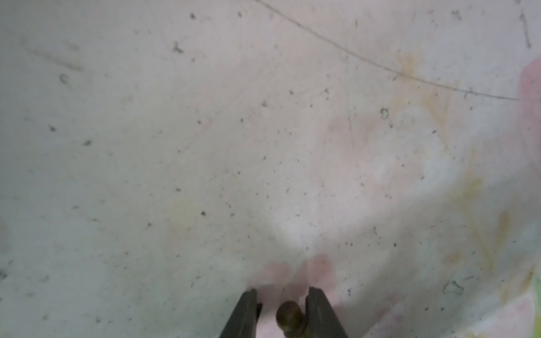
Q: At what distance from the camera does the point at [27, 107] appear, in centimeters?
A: 6.7 cm
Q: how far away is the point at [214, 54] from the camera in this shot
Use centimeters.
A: 7.5 cm
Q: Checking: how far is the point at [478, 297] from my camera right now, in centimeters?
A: 13.9 cm
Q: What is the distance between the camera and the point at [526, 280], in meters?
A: 0.150 m
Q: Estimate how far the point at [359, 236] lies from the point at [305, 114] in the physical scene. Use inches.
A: 2.3 in
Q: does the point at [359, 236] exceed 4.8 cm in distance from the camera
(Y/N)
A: Y
